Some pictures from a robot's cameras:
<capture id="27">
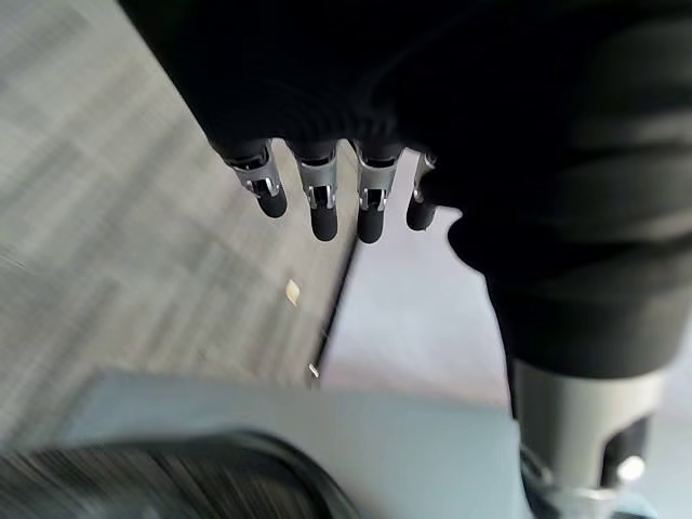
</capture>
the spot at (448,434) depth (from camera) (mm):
231
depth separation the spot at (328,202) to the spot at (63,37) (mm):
377
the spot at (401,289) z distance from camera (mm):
944
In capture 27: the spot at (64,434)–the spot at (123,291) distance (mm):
245
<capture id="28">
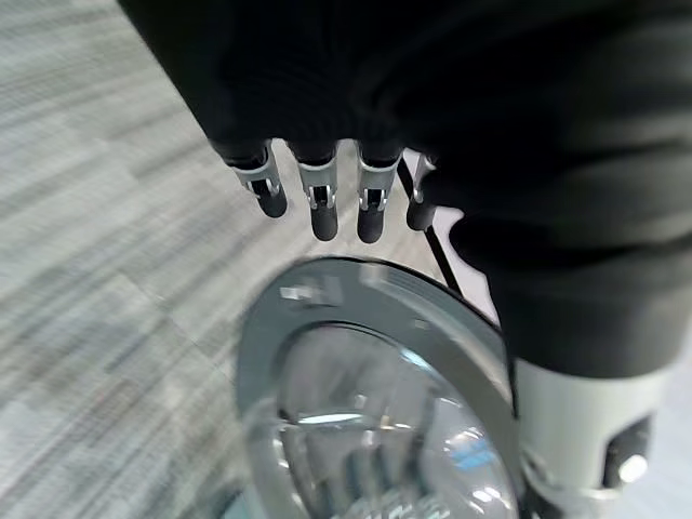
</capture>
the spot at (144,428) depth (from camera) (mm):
543
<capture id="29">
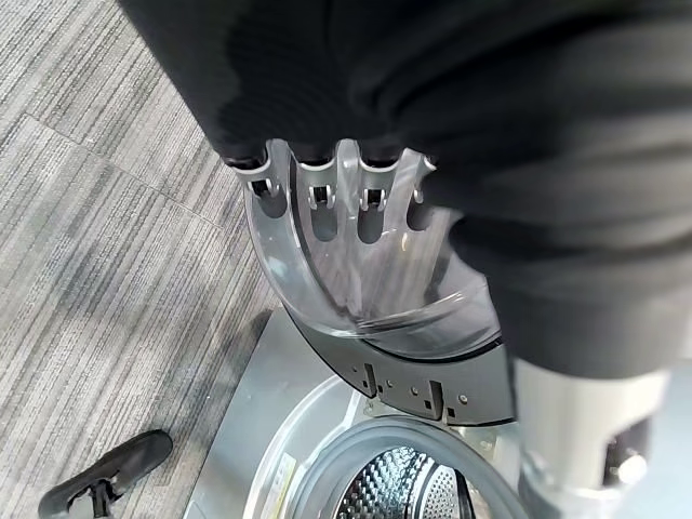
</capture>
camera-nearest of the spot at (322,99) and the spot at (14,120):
spot at (322,99)
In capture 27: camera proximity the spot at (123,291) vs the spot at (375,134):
spot at (375,134)
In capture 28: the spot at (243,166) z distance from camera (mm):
118
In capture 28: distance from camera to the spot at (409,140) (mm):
65
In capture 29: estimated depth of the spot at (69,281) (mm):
475
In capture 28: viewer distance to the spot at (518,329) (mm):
63
